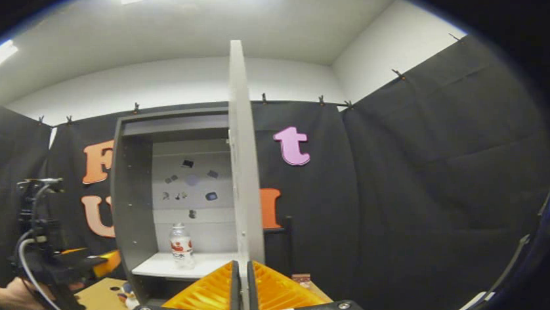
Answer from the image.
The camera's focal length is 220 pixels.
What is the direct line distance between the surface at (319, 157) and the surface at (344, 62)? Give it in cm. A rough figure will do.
Somewhere around 143 cm.
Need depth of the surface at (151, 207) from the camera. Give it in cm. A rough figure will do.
I'd estimate 79 cm.
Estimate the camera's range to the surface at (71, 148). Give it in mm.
Close to 860 mm.
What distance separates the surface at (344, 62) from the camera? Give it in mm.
The camera is 1949 mm from the surface at (344, 62).
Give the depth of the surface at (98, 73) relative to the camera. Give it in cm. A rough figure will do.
Approximately 149 cm.
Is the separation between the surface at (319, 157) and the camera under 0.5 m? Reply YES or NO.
NO
